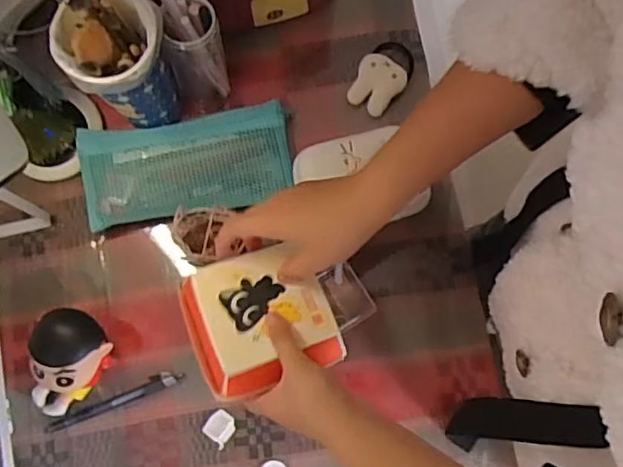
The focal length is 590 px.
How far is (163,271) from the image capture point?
0.60 metres

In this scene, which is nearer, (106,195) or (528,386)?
(528,386)

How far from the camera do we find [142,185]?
0.58 meters

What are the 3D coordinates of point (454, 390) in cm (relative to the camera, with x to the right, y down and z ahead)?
(14.1, 15.4, 57.9)

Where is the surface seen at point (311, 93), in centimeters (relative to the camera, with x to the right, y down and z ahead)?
(0.0, -14.8, 62.3)

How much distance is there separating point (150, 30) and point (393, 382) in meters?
0.38

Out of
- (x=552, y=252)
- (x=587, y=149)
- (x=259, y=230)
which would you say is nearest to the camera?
(x=587, y=149)

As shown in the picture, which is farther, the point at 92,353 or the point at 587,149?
the point at 92,353

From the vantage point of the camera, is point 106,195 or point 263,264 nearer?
point 263,264

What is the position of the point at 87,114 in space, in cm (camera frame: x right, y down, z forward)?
(-22.7, -12.0, 59.8)

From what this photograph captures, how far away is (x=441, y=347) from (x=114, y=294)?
0.33 meters

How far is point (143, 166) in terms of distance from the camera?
58.0 centimetres

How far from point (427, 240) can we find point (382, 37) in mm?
231

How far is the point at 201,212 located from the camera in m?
0.58

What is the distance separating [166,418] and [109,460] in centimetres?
6.5

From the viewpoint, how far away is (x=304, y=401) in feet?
1.44

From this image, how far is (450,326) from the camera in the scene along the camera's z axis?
59.0cm

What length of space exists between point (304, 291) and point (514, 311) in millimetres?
173

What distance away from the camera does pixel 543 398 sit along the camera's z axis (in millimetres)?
410

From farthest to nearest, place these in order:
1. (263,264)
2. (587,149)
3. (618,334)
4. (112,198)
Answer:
1. (112,198)
2. (263,264)
3. (587,149)
4. (618,334)

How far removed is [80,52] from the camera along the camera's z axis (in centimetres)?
46.0

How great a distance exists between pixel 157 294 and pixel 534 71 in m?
0.41

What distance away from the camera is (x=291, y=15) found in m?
0.63
